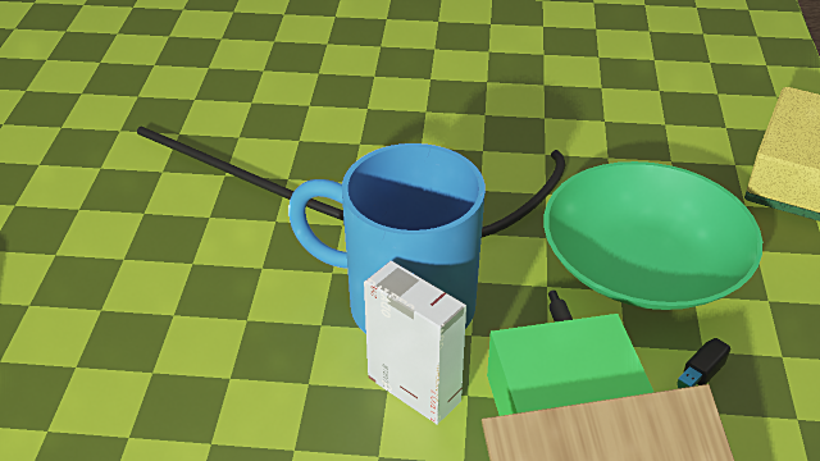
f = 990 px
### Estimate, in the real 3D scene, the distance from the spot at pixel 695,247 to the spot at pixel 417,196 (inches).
7.3

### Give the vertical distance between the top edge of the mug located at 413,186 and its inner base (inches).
3.5

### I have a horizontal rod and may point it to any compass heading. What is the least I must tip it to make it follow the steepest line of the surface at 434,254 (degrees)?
89

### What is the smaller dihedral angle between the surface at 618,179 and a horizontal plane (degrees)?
52

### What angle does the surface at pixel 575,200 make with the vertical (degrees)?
42

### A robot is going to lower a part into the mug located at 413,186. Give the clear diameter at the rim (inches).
2.8

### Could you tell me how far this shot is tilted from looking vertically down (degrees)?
48

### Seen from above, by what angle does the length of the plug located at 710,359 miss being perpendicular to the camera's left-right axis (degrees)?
44

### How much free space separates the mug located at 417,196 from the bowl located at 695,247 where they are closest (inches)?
1.9

